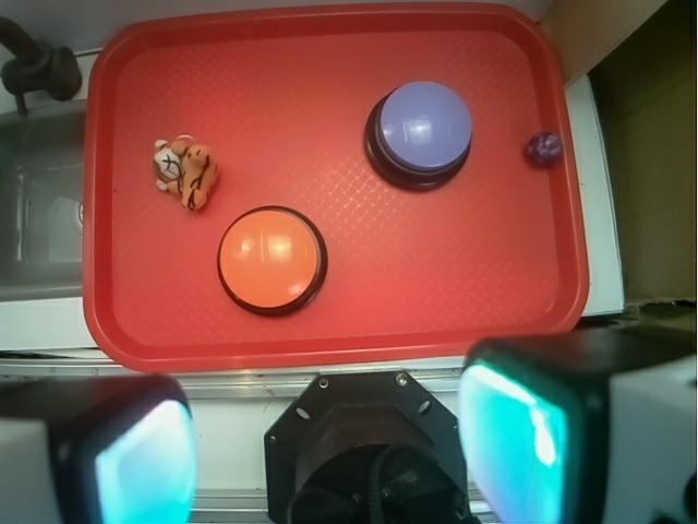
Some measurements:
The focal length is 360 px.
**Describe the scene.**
A red tray holds a small tiger figure, an orange button, a lavender-blue button and a small purple ball. A grey sink with a dark faucet is at the left, and a brown cardboard-like surface is at the right. Parts of the gripper, with two glowing blue-green surfaces, show along the bottom.

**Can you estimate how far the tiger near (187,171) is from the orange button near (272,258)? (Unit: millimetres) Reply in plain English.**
Straight-line distance, the orange button near (272,258) to the tiger near (187,171): 110 mm.

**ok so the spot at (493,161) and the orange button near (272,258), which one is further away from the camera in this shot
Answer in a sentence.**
Of the spot at (493,161) and the orange button near (272,258), the one farther from the camera is the spot at (493,161).

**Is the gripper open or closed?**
It looks open.

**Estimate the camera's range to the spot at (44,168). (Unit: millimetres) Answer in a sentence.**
The range from the camera to the spot at (44,168) is 325 mm.

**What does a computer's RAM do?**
It temporarily stores the data and programs that the computer is using.

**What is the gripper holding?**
The gripper doesn't appear to be holding anything.

